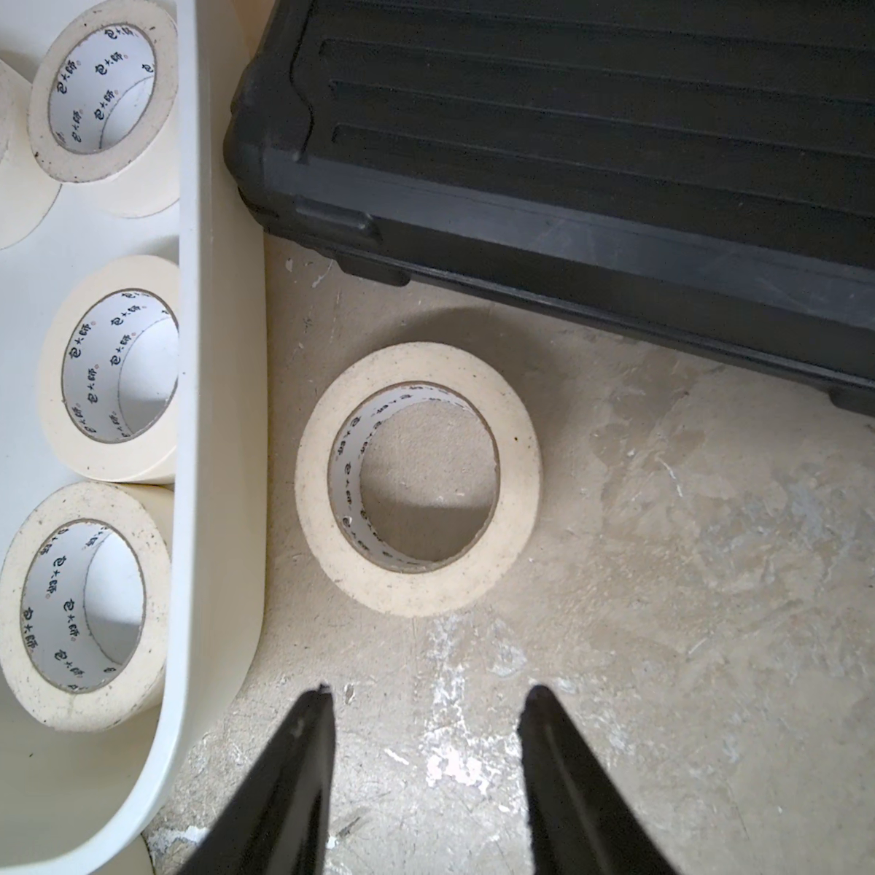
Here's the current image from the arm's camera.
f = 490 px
How far should the fingers shift up or down, in the wrist frame, to be in line with the black case at [815, 192]? No need to be exact.
up 0.08 m
How far should the fingers shift up or down, in the wrist frame, to be in line with the roll at [407, 375]? No need to be exact.
up 0.01 m
Would the hand remain short of the black case at [815, 192] following a 0.05 m forward move along its axis?
yes
Does reaching the black case at [815, 192] mean moving the hand left or right?
right
How far forward is the roll at [407, 375], measured from the fingertips along where the gripper points? No need to be exact.
roughly 0.15 m
